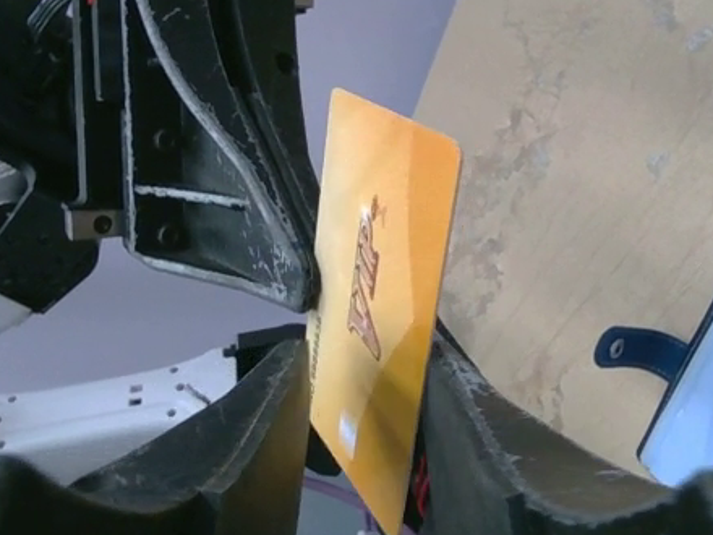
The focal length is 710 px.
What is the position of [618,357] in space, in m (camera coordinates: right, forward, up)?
(0.124, 0.333, -0.043)

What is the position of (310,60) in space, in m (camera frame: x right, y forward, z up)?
(-0.045, 0.683, 0.203)

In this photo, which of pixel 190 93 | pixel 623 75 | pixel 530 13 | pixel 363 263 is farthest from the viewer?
pixel 530 13

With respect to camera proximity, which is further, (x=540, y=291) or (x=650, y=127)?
(x=540, y=291)

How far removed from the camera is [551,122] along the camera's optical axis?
1.562 ft

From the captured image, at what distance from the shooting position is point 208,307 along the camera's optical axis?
2.524 ft

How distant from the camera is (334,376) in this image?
16.9 centimetres

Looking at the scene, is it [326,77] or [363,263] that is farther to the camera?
[326,77]

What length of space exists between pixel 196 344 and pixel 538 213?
450 mm

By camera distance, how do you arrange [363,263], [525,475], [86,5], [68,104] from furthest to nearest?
[68,104]
[86,5]
[363,263]
[525,475]

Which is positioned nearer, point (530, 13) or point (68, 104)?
point (68, 104)

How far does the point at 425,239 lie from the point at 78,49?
0.495 ft

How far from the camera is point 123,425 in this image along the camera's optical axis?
0.448m

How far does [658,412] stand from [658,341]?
0.034m

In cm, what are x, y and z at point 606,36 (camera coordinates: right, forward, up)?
(16.0, 43.9, 14.8)

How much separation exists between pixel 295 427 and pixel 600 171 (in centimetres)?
35.8

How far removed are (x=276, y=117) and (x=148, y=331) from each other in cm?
60.8

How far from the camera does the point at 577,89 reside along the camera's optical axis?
0.457m

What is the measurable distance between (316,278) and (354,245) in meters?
0.021

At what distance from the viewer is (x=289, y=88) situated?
20.9 cm

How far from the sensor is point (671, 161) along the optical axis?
36.9 cm

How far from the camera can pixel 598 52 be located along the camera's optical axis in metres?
0.443

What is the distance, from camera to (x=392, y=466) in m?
0.147
